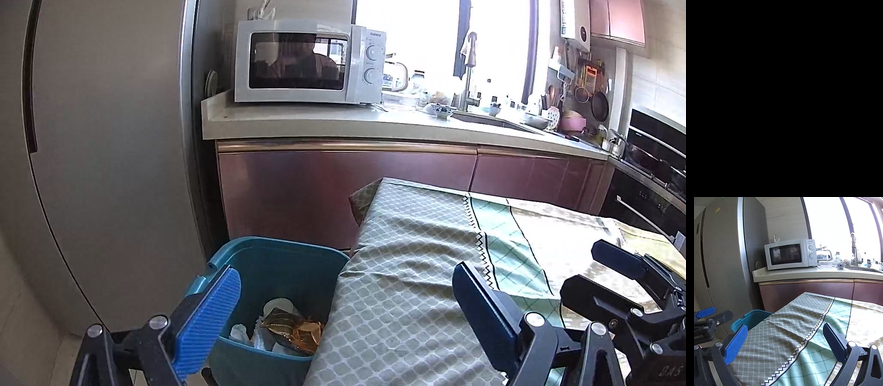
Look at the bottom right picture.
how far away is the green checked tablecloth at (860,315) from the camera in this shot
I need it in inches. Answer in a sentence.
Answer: From where the picture was taken, the green checked tablecloth at (860,315) is about 10.0 inches away.
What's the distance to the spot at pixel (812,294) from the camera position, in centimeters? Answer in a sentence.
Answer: The spot at pixel (812,294) appears at a camera distance of 44.9 centimeters.
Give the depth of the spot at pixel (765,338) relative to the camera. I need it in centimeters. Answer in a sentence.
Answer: Seen from the camera, the spot at pixel (765,338) lies at a depth of 22.5 centimeters.
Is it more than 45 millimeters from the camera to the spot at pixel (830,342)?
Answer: Yes
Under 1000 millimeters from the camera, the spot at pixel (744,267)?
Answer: Yes
